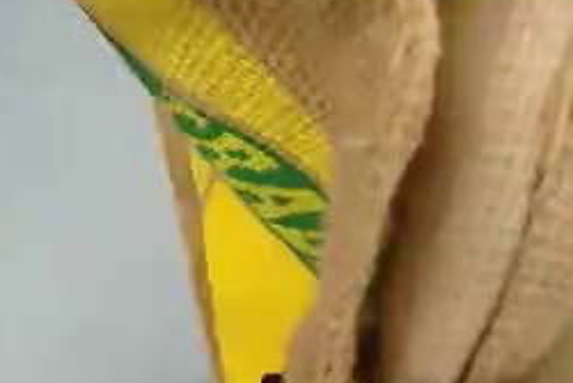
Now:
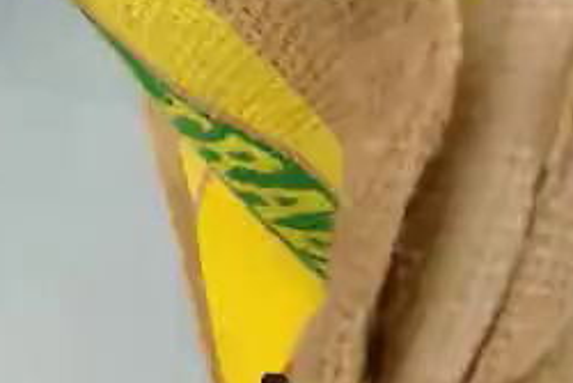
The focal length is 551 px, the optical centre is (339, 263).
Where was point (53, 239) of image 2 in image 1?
[5, 117]
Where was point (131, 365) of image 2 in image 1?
[81, 252]
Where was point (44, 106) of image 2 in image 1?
out of view
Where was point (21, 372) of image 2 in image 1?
out of view
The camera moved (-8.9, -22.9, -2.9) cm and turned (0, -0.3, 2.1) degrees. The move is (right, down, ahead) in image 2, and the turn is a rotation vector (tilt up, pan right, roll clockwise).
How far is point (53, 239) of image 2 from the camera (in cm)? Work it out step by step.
Match in image 1: (5, 117)
Lens distortion: small
With the camera's turn undone = (5, 117) rotated by (0, 0.3, -2.1) degrees = (4, 130)
Shift in y = 130 - 239 = -109 px
Pixels from centre = 130 - 263 = -133 px
Depth = (focal length × move down - pixels from centre × move ahead) / shift = (551 × (-22.9) - (-133) × (-2.9)) / (-109) = (-12617.9 - 385.7) / (-109) = -13003.6 / (-109) = 119.3 cm
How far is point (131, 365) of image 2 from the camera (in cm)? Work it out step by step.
Match in image 1: (81, 252)
Lens distortion: small
With the camera's turn undone = (81, 252) rotated by (0, 0.3, -2.1) degrees = (84, 261)
Shift in y = 261 - 365 = -104 px
Pixels from centre = 261 - 263 = -2 px
Depth = (focal length × move down - pixels from centre × move ahead) / shift = (551 × (-22.9) - (-2) × (-2.9)) / (-104) = (-12617.9 - 5.8) / (-104) = -12623.7 / (-104) = 121.4 cm
